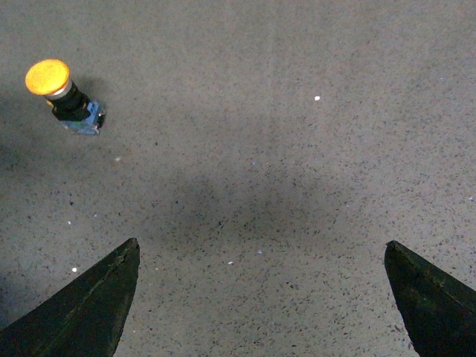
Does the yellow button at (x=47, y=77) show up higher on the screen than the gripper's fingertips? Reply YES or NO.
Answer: YES
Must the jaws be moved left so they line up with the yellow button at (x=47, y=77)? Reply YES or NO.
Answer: YES
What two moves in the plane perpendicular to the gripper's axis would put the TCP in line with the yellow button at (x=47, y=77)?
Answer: left by 17.3 cm, up by 2.1 cm
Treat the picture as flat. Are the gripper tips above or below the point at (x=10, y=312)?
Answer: above
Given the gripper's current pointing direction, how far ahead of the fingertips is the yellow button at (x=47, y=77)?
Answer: about 18.7 cm
